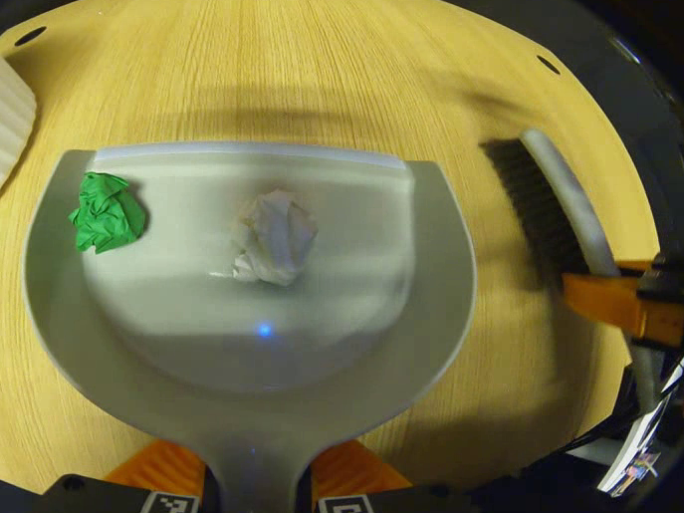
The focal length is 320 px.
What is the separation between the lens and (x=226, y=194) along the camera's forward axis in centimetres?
14.8

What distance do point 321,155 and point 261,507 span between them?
0.17m

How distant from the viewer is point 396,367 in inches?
5.01

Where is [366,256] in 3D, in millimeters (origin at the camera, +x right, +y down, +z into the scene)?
(13, 0, 163)

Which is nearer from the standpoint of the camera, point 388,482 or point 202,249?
point 388,482

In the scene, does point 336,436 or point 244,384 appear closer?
point 336,436

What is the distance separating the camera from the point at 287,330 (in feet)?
0.47

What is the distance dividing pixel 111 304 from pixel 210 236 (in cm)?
6.2

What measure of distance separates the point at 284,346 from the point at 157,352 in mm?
60

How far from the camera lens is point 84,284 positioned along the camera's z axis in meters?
0.11

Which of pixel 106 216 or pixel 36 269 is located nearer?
pixel 36 269

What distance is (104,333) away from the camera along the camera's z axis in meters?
0.11

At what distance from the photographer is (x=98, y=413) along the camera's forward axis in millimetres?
113

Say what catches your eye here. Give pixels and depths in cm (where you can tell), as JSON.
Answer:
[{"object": "broom", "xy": [559, 210]}, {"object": "pale grey dustpan", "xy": [255, 340], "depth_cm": 13.8}, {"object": "wooden desktop", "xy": [255, 61]}, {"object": "white crumpled paper ball", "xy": [272, 236]}, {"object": "green paper ball", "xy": [107, 213], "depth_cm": 11.5}]

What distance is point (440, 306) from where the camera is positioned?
139 mm

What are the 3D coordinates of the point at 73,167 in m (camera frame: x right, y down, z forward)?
(-0.127, -0.056, 0.111)

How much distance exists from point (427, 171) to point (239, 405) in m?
0.16

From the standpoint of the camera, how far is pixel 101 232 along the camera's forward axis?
0.11 meters
